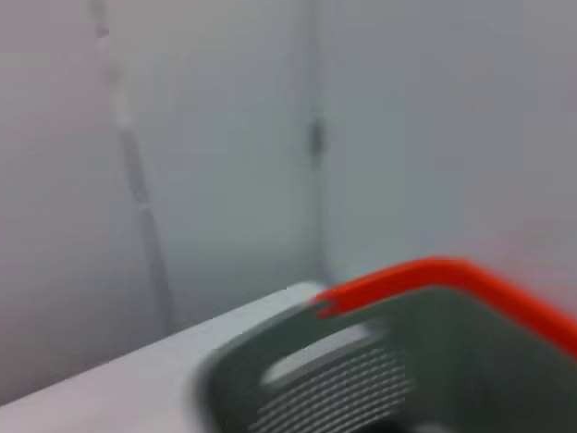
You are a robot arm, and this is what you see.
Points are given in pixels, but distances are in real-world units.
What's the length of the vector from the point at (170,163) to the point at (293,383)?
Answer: About 35.7 cm apart.
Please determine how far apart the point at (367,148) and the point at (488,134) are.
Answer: roughly 20.8 cm
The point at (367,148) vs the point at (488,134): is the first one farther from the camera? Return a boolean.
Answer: True
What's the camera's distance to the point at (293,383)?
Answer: It's roughly 45.9 cm from the lens.
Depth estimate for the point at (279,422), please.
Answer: Around 47.3 cm.
